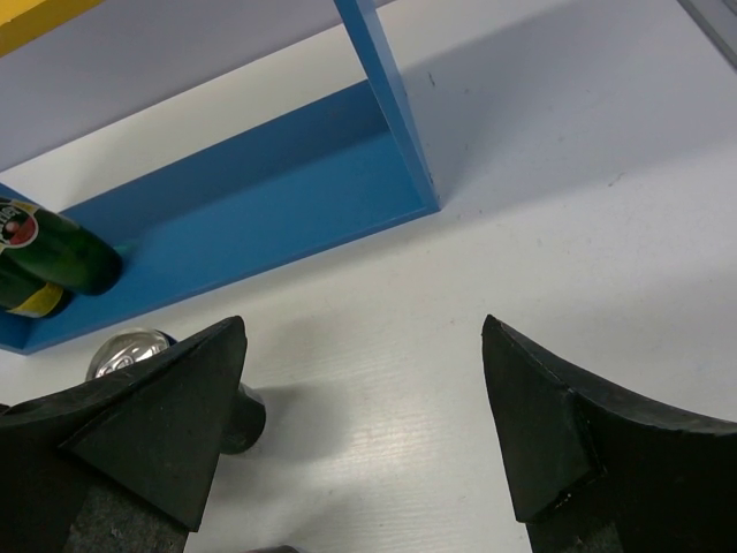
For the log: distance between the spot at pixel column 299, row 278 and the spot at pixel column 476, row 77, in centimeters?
~27.6 cm
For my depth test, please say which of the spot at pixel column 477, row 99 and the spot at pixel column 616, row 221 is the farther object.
the spot at pixel column 477, row 99
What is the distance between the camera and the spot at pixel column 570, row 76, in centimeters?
~43.2 cm
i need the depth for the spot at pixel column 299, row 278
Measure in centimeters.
~43.7 cm
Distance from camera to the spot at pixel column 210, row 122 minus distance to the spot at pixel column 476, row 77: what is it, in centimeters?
~11.8 cm
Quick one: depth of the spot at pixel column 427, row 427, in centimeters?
~34.0 cm
